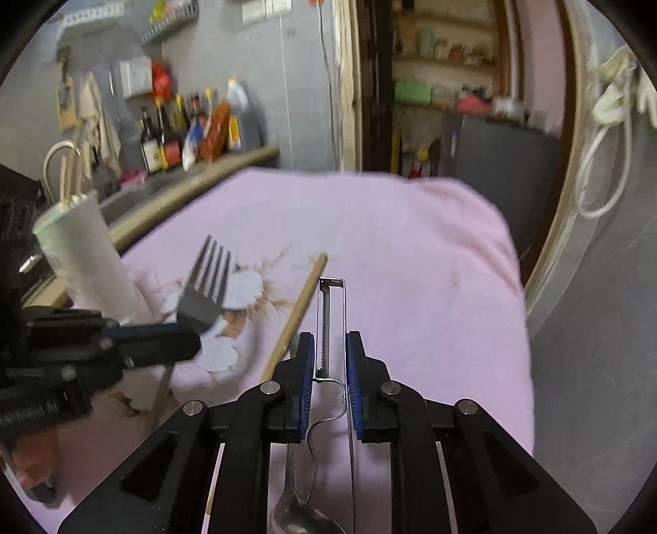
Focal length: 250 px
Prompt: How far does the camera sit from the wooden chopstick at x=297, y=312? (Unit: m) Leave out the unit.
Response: 0.200

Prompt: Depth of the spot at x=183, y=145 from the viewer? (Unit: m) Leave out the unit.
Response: 0.671

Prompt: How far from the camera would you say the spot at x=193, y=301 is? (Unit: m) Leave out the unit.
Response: 0.123

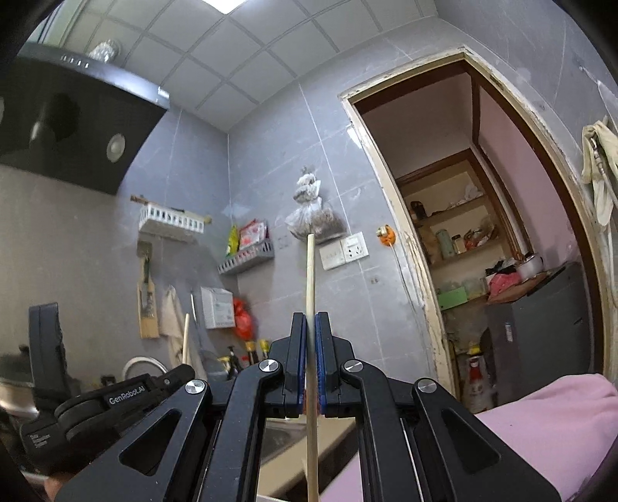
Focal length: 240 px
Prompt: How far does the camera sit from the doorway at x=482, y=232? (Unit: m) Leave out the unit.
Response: 1.588

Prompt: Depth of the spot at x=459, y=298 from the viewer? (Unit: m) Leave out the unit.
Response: 1.487

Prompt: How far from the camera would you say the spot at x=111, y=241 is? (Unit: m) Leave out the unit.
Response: 0.616

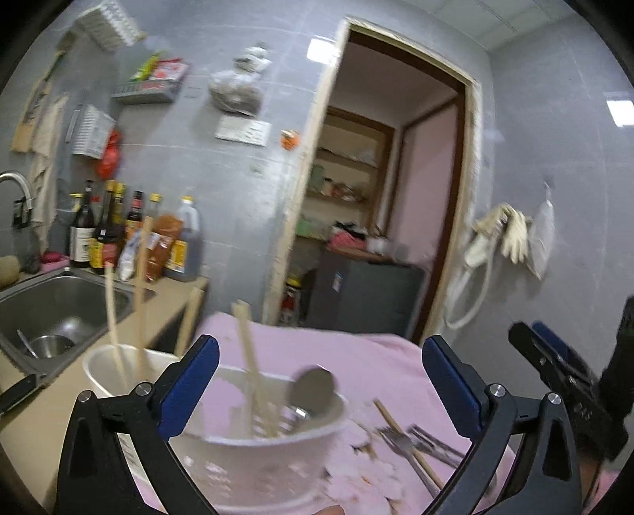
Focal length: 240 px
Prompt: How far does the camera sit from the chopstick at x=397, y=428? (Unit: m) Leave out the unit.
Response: 0.272

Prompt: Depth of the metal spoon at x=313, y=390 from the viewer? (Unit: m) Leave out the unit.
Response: 0.155

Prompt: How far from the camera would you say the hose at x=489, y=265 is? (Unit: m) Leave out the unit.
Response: 0.775

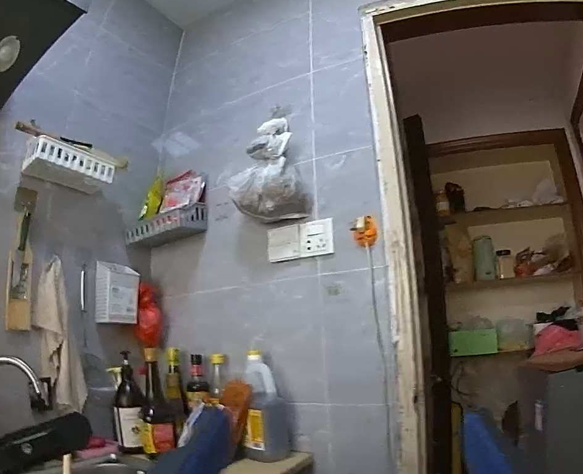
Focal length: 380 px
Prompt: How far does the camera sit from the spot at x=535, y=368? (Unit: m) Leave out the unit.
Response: 1.005

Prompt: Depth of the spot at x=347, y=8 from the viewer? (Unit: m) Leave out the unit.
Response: 1.054

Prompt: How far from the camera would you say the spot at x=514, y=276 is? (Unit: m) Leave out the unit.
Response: 1.763

